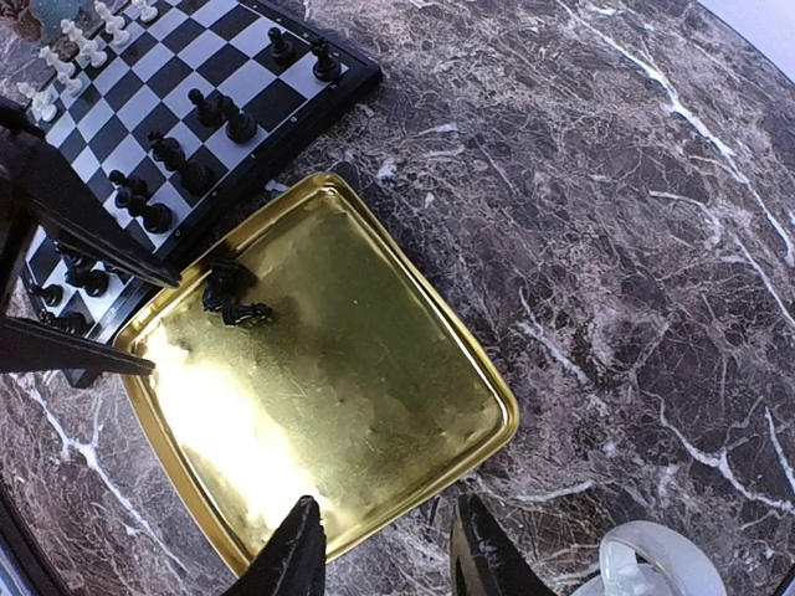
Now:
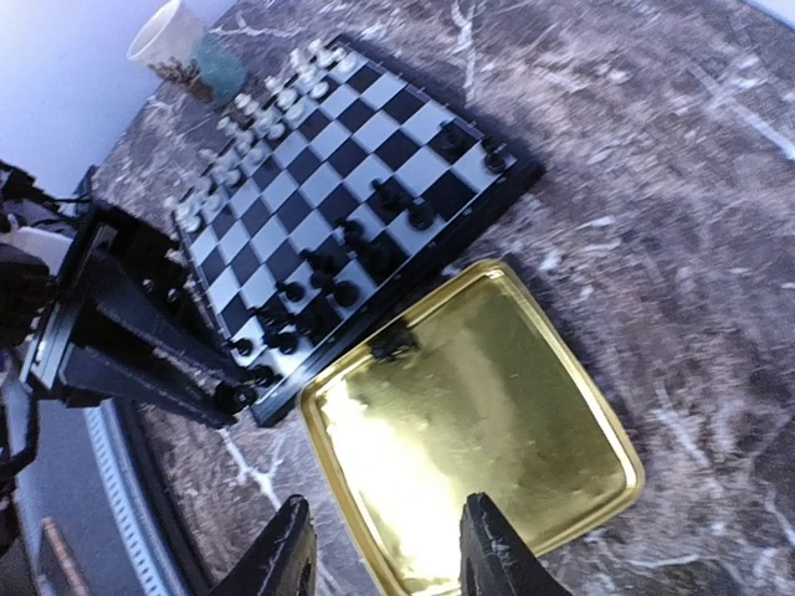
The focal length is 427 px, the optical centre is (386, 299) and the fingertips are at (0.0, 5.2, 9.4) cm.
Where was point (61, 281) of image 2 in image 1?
out of view
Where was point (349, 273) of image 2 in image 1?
[163, 196]
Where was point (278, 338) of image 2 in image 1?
[85, 277]
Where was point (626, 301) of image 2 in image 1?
[474, 207]
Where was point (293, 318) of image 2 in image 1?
[102, 253]
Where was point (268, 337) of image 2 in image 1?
[73, 275]
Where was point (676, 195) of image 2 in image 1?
[526, 104]
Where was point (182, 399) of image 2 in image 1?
out of view
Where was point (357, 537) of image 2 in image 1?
[192, 508]
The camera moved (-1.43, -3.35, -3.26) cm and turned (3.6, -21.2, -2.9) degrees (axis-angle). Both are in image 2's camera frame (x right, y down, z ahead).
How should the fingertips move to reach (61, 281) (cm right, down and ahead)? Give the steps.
Same point in image 1: out of view, so can't triangulate
Depth by eye ≈ 15.2 cm
Right of the camera ≈ -14.5 cm
Down from the camera ≈ -0.8 cm
From the fingertips = (right, down, depth) - fingertips = (-14.5, -0.8, 15.2) - (0.0, 5.2, 9.4) = (-14.5, -6.0, 5.8) cm
If I closed now, would that point be between the fingertips? no
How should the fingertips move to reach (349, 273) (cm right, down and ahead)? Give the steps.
Same point in image 1: (163, 196)
Lens distortion: too large to triangulate
Depth by eye ≈ 30.2 cm
Right of the camera = (x - centre x) * depth / focal length = (349 - 386) * 30.2 / 427 = -2.6 cm
Down from the camera = (y - centre y) * depth / focal length = (273 - 299) * 30.2 / 427 = -1.8 cm
From the fingertips = (right, down, depth) - fingertips = (-2.6, -1.8, 30.2) - (0.0, 5.2, 9.4) = (-2.6, -7.0, 20.8) cm
If I closed now, would that point be between the fingertips? no
